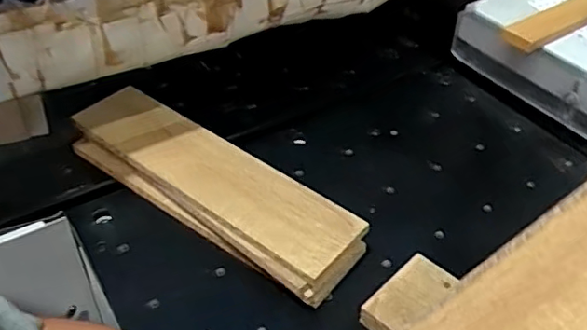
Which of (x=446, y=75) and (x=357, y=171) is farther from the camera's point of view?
(x=446, y=75)

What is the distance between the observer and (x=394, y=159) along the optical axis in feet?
2.435

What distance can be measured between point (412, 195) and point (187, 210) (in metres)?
0.265

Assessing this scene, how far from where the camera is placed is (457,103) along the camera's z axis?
82.9 centimetres

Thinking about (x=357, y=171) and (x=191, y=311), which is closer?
(x=191, y=311)

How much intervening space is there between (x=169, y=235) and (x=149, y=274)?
0.059m

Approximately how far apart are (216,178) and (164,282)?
13.1 centimetres

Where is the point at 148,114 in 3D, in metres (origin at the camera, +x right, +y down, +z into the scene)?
(-0.180, -0.063, 0.716)

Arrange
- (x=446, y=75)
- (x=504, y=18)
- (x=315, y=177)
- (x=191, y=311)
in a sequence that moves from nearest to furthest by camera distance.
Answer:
1. (x=191, y=311)
2. (x=315, y=177)
3. (x=504, y=18)
4. (x=446, y=75)

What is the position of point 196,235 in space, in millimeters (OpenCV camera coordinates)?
(-109, 79, 645)

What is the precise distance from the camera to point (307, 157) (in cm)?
74.8

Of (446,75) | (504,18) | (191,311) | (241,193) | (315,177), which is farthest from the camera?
(446,75)

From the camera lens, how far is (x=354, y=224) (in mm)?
583

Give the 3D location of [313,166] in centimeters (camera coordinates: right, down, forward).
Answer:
(2.5, 0.2, 72.9)

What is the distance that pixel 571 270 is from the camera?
278mm

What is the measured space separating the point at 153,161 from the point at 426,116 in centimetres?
38.0

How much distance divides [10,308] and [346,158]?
467 millimetres

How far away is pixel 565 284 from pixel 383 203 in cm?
40.0

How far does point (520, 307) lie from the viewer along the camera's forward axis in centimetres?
29.1

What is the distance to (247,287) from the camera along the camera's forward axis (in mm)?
585

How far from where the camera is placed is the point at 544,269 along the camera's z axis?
0.282 m

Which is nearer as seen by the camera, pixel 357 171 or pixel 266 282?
pixel 266 282

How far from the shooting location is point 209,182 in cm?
65.0
